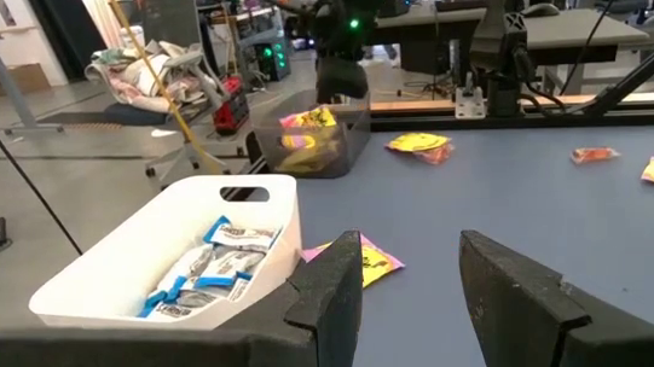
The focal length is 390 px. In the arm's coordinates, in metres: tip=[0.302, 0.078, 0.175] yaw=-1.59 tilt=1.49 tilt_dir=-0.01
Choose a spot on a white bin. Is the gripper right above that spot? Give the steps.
White bin: pixel (168, 267)
Going straight down, the gripper lands: below the picture
Offset right in the picture ≈ -0.236 m
Offset up in the picture ≈ 0.223 m
Picture right, in the arm's axes = (cos(yaw), sin(yaw)) = (cos(-1.59), sin(-1.59)) = (-0.019, -1.000)
Picture up, in the arm's axes = (-sin(yaw), cos(yaw)) = (1.000, -0.019)
Move = offset right * picture right + offset up * picture up = -0.236 * (-0.019, -1.000) + 0.223 * (1.000, -0.019) = (0.227, 0.232) m
Goal = tip + move = (0.302, 0.078) + (0.227, 0.232) = (0.529, 0.310) m
Length of the move = sqrt(0.227^2 + 0.232^2) = 0.325 m
Lined up (within 0.02 m)? 0.325 >= 0.02, so no
